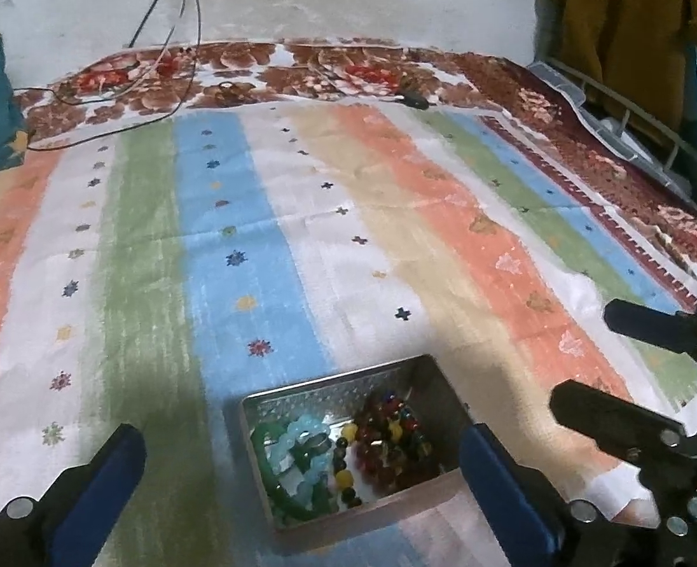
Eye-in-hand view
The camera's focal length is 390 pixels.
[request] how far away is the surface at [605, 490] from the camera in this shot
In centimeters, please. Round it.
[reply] 26 centimetres
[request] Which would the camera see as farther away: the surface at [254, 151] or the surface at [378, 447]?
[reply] the surface at [254, 151]
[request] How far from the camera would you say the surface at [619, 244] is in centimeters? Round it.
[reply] 59 centimetres
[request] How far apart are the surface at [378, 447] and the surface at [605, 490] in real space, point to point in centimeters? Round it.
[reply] 22 centimetres
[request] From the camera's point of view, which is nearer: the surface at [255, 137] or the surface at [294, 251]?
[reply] the surface at [294, 251]
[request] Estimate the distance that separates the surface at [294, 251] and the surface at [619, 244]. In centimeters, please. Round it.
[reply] 59 centimetres
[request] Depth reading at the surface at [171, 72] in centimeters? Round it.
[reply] 80 centimetres
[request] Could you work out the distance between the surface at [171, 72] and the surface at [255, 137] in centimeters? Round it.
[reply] 43 centimetres
